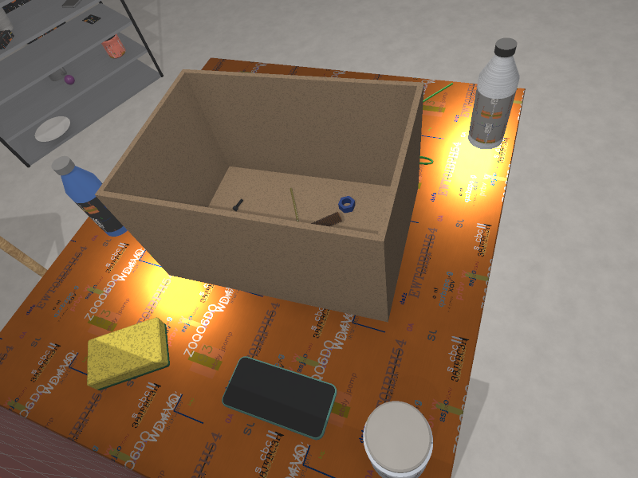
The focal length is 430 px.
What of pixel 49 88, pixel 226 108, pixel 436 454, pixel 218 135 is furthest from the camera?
pixel 49 88

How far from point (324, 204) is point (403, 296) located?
0.735ft

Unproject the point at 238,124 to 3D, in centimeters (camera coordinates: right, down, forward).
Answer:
(-14.1, -19.9, 74.7)

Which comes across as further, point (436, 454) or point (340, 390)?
point (340, 390)

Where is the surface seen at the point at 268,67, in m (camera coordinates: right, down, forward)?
(-0.121, -0.410, 1.027)

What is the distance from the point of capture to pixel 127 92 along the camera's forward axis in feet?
6.938

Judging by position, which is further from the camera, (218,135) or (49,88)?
(49,88)

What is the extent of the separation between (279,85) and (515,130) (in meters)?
0.452

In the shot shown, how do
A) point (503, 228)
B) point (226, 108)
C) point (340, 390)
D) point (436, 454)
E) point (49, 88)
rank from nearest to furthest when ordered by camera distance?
point (436, 454), point (340, 390), point (226, 108), point (503, 228), point (49, 88)

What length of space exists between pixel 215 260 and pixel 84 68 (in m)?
1.892

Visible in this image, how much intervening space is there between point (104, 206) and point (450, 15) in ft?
6.411

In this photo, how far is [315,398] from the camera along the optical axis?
58.2 centimetres

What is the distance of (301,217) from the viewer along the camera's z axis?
761 millimetres

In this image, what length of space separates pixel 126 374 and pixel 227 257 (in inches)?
9.01

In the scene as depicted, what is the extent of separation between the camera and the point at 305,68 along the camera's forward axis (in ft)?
3.285

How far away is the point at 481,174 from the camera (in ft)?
2.480

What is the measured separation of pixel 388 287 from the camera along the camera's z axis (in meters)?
0.567

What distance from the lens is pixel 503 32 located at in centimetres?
194.1

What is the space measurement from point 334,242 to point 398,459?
0.230m

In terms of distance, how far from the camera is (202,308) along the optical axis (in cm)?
69.4

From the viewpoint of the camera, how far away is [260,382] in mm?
606

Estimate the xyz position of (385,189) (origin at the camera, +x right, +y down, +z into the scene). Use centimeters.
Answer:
(11.9, -8.9, 76.7)
